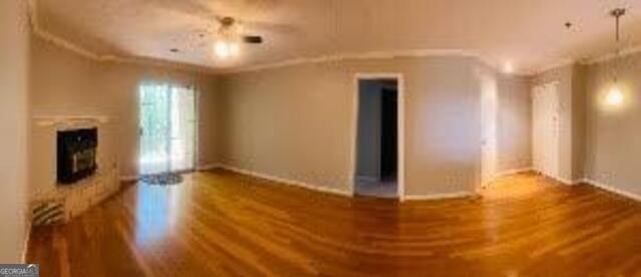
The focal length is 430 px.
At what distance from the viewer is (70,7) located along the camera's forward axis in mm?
3857

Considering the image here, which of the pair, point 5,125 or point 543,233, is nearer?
point 5,125

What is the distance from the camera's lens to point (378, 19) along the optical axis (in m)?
4.17

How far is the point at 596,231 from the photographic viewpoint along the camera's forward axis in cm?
437

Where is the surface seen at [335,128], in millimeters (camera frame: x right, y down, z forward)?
(220, -144, 6488)

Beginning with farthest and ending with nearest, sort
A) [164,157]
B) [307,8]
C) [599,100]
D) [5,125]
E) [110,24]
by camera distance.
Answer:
[164,157] > [599,100] > [110,24] > [307,8] > [5,125]

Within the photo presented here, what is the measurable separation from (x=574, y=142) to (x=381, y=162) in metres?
3.23

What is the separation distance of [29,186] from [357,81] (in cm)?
415

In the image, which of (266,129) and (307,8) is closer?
(307,8)

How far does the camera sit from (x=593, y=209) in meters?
5.35

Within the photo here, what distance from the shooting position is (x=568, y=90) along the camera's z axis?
7.08 metres

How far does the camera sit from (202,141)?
29.1ft

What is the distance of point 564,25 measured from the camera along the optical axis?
4387 millimetres

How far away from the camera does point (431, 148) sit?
235 inches

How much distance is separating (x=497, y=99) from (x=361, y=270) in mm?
5706

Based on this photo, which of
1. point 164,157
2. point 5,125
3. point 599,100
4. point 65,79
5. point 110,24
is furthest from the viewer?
point 164,157

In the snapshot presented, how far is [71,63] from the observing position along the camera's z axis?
5789 millimetres

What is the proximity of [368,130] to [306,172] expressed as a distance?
5.87 ft

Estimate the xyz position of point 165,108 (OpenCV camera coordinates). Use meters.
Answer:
(-2.97, -0.57, 8.22)

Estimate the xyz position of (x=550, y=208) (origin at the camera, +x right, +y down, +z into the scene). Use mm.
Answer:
(2880, 872, 5371)

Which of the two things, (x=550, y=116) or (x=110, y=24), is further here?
(x=550, y=116)

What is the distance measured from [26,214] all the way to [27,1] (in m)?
1.76

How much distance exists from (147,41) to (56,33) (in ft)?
3.42
